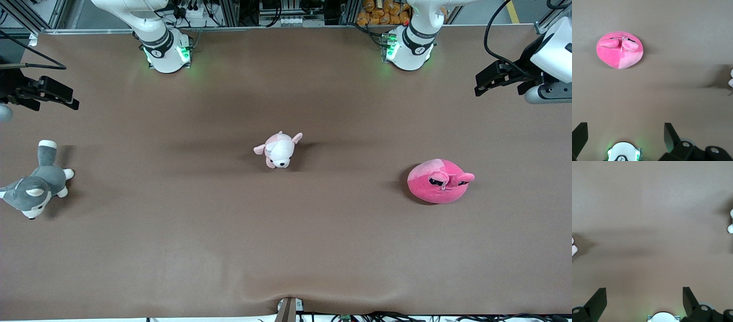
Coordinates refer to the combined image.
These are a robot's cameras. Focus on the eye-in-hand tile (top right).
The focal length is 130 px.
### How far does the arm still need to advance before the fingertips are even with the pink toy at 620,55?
Around 12.2in forward.

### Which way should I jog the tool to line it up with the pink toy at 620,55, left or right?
My answer: left.

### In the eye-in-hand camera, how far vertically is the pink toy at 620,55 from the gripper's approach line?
I'd say 5.1in up.

